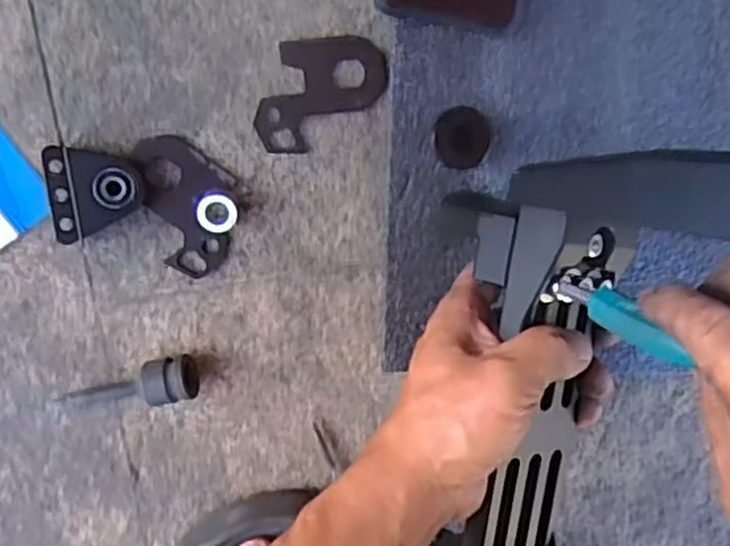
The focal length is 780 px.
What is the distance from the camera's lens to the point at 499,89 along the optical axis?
41.9cm

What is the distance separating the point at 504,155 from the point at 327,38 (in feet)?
0.372

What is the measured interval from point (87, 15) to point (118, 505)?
26.4 cm

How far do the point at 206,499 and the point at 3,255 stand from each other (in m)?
0.172

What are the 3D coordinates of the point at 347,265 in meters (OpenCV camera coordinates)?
(-0.010, -0.004, 0.431)

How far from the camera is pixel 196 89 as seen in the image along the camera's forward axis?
16.14 inches

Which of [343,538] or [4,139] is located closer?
[343,538]

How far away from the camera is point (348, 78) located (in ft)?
1.362

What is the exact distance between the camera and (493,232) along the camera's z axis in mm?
357

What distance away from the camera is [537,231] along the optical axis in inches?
13.36

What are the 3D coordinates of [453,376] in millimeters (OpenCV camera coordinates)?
(38, 44, 332)

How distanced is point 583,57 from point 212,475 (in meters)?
0.308

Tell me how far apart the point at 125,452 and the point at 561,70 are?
316mm

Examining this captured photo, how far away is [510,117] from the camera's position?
16.56 inches

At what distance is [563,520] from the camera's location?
0.458 meters

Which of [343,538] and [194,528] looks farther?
[194,528]

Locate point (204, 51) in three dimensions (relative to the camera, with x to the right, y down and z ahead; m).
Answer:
(-0.084, -0.115, 0.408)

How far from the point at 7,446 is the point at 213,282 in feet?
0.471

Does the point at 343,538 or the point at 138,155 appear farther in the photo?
the point at 138,155

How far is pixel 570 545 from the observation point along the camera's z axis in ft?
1.509

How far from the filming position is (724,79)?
0.426 metres
